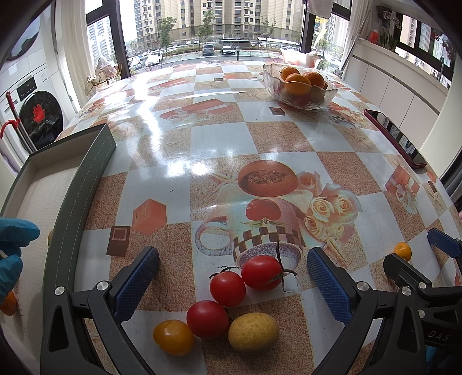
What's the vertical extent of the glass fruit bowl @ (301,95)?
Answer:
The glass fruit bowl @ (301,95) stands 0.045 m high.
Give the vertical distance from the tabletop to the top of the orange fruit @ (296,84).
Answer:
The top of the orange fruit @ (296,84) is 0.053 m above the tabletop.
